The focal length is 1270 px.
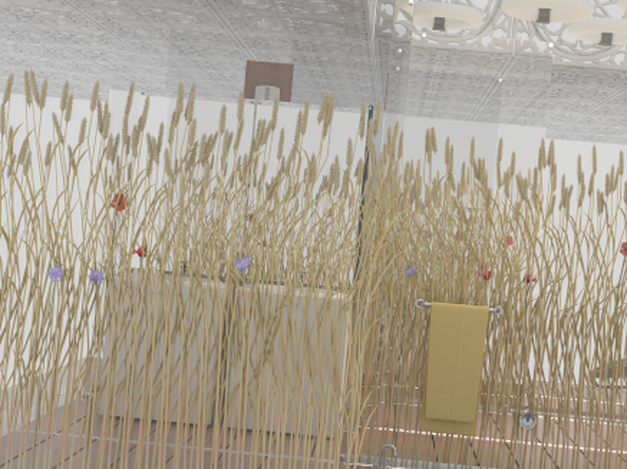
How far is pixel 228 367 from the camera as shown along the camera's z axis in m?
5.21

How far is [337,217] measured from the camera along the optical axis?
17.0ft

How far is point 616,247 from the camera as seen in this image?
20.8 ft

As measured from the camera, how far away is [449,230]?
252 inches

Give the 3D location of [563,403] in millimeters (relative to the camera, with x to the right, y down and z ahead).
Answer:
(1250, 848, 6362)

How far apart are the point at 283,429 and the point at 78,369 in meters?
0.88

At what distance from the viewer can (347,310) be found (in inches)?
204

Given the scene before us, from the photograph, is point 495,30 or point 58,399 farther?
point 495,30

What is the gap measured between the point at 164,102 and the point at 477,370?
2.16 meters

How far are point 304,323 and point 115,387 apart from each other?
2.71 feet

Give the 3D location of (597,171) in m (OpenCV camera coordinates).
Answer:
(1.42, -0.31, 6.35)

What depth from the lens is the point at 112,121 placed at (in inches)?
206

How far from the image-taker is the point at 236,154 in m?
5.21

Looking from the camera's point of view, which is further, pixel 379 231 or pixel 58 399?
pixel 379 231

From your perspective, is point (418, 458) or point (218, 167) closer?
point (218, 167)

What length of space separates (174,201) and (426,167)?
1.65 m

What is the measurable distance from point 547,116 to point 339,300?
1810 millimetres

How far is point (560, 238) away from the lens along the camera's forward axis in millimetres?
6361

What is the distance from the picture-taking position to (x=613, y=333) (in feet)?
20.8

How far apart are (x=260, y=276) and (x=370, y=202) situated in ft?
1.78

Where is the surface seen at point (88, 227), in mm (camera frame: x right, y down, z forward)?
(-928, -29, 5246)
